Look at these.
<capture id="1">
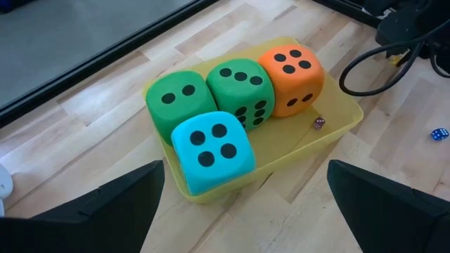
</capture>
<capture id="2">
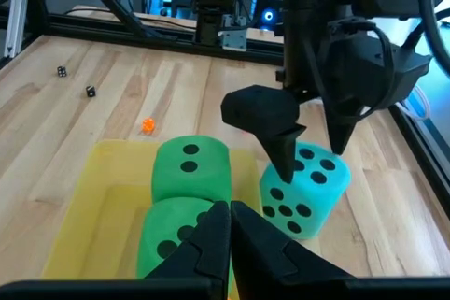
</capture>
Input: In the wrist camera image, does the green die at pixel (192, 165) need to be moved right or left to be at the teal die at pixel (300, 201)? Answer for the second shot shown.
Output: right
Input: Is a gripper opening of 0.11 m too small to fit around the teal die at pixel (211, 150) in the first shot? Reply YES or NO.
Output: NO
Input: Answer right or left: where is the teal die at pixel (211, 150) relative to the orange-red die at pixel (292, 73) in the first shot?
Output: left
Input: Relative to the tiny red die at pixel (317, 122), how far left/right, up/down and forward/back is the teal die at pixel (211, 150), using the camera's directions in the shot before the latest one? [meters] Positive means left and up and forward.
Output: (0.155, -0.032, -0.106)
